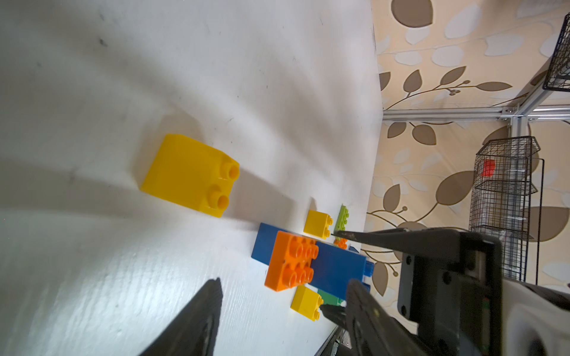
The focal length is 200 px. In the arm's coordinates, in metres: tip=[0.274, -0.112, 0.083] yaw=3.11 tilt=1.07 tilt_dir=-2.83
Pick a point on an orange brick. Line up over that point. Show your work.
Orange brick: pixel (295, 250)
Where the gripper would land: (191, 250)
Error right in the picture ≈ 0.030 m
Error up in the picture ≈ 0.002 m
Picture right, in the arm's axes = (cos(yaw), sin(yaw)) = (cos(3.11), sin(3.11)) = (-1.000, 0.032)
Picture up, in the arm's axes = (-sin(yaw), cos(yaw)) = (-0.032, -1.000)
Move = error right × picture right + error up × picture up = 0.030 × (-1.000, 0.032) + 0.002 × (-0.032, -1.000) = (-0.030, -0.001) m
New position = tip + move = (0.274, -0.112) + (-0.030, -0.001) = (0.244, -0.113) m
Distance to move = √((-0.030)² + (-0.001)²) = 0.030 m
Lined up to begin with (within 0.02 m)? 0.030 ≥ 0.02, so no
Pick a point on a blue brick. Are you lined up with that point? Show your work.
Blue brick: pixel (337, 265)
Where the gripper would land: (191, 250)
Error right in the picture ≈ 0.064 m
Error up in the picture ≈ -0.020 m
Picture right, in the arm's axes = (cos(yaw), sin(yaw)) = (cos(3.11), sin(3.11)) = (-1.000, 0.032)
Picture up, in the arm's axes = (-sin(yaw), cos(yaw)) = (-0.032, -1.000)
Move = error right × picture right + error up × picture up = 0.064 × (-1.000, 0.032) + (-0.020) × (-0.032, -1.000) = (-0.063, 0.022) m
New position = tip + move = (0.274, -0.112) + (-0.063, 0.022) = (0.211, -0.090) m
Distance to move = √((-0.063)² + 0.022²) = 0.067 m
Lined up (within 0.02 m)? 0.067 ≥ 0.02, so no
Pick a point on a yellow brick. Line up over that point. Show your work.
Yellow brick: pixel (193, 174)
Where the gripper would land: (191, 250)
Error right in the picture ≈ -0.012 m
Error up in the picture ≈ 0.051 m
Picture right, in the arm's axes = (cos(yaw), sin(yaw)) = (cos(3.11), sin(3.11)) = (-1.000, 0.032)
Picture up, in the arm's axes = (-sin(yaw), cos(yaw)) = (-0.032, -1.000)
Move = error right × picture right + error up × picture up = -0.012 × (-1.000, 0.032) + 0.051 × (-0.032, -1.000) = (0.010, -0.051) m
New position = tip + move = (0.274, -0.112) + (0.010, -0.051) = (0.284, -0.163) m
Distance to move = √(0.010² + (-0.051)²) = 0.052 m
Lined up to begin with (within 0.02 m)? 0.052 ≥ 0.02, so no
